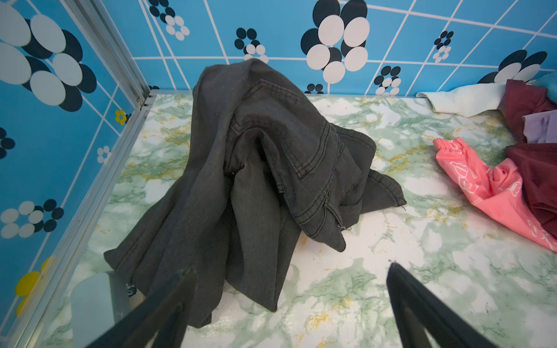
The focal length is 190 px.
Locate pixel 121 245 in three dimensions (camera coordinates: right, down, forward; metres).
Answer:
(-0.174, 0.080, 0.202)

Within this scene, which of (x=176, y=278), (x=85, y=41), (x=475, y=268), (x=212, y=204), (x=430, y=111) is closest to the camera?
(x=176, y=278)

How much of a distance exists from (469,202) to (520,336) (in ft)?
0.59

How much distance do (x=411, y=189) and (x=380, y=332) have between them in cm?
22.4

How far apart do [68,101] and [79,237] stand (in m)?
0.21

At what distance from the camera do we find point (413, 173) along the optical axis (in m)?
0.38

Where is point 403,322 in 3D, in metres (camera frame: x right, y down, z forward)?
(0.047, 0.062, 0.080)

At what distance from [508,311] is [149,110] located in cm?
70.4

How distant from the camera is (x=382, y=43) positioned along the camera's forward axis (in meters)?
0.44

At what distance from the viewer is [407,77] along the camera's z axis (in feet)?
1.67

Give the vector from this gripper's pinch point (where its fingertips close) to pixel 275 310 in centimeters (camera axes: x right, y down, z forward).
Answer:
(-1.5, 10.0, 11.7)

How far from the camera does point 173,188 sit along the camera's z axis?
0.21 m

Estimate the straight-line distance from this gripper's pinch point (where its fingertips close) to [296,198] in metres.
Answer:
0.13

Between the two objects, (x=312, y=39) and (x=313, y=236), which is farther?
(x=312, y=39)

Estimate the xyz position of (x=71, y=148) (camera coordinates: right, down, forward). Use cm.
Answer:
(-36.3, -2.1, 32.3)

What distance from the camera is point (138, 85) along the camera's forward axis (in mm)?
439

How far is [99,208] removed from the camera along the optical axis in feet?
0.98

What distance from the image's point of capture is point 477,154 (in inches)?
15.56

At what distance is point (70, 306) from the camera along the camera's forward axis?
18.3 centimetres

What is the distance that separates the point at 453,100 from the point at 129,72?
30.04 inches

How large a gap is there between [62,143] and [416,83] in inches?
29.73

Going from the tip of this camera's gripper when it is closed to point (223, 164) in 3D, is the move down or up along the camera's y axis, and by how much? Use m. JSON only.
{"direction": "up", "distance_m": 0.049}

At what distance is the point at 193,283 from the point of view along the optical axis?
9.5 cm

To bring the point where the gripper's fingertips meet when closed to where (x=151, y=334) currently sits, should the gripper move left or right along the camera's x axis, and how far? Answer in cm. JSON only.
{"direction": "left", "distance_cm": 4.9}

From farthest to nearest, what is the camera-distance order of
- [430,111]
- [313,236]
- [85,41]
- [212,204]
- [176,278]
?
[430,111]
[85,41]
[313,236]
[212,204]
[176,278]

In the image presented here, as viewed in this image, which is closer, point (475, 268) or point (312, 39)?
point (475, 268)

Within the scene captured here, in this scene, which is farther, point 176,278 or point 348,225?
point 348,225
